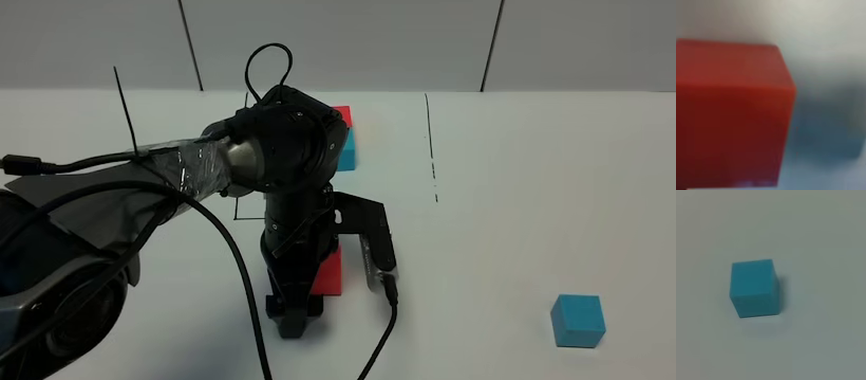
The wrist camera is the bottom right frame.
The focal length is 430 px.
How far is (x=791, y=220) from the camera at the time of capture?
507 millimetres

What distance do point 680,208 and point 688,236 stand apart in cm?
5.4

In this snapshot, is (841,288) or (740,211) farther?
(740,211)

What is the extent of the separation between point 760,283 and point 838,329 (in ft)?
0.281

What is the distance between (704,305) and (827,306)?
127mm

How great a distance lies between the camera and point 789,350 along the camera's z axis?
0.402 m

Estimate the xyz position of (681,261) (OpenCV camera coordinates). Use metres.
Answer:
(-0.101, -0.027, 0.498)

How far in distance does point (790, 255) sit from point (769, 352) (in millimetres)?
120

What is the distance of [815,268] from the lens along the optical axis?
1.499ft

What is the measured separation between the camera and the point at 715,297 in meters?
0.456

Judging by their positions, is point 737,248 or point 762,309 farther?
point 737,248

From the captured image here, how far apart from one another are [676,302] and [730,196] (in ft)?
0.542

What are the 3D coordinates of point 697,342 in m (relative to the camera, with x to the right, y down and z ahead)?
(-0.070, 0.055, 0.426)

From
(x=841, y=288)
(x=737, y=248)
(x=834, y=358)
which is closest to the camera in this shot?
(x=834, y=358)

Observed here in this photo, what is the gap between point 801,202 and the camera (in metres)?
0.524

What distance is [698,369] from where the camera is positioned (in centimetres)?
40.7

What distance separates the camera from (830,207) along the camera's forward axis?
1.674ft

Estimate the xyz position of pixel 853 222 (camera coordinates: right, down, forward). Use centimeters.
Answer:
(9.3, -7.1, 48.8)

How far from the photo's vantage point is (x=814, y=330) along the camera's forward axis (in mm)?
410

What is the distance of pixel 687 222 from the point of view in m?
0.536

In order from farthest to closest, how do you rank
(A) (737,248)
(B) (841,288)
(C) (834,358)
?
1. (A) (737,248)
2. (B) (841,288)
3. (C) (834,358)

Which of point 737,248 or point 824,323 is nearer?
point 824,323

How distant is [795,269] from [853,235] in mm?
77
